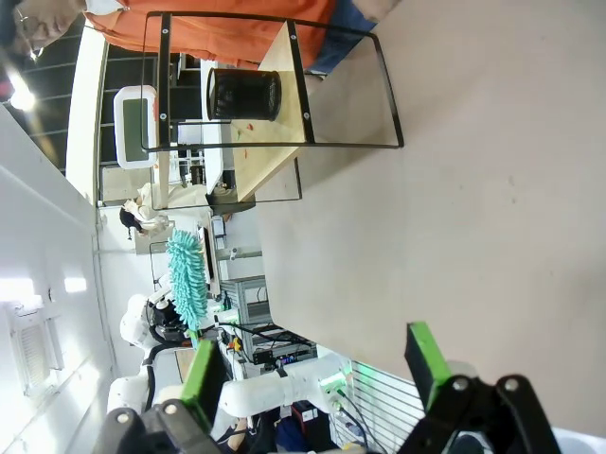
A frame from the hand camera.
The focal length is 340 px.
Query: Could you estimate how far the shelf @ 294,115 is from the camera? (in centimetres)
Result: 44.1 cm
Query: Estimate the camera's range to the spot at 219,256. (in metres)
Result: 2.571 m
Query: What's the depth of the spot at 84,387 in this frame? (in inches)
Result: 135.7 in
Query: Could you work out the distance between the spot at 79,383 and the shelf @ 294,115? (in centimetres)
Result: 444.4 cm
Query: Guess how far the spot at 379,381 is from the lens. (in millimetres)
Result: 845 mm
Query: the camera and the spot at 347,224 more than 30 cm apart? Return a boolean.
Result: True
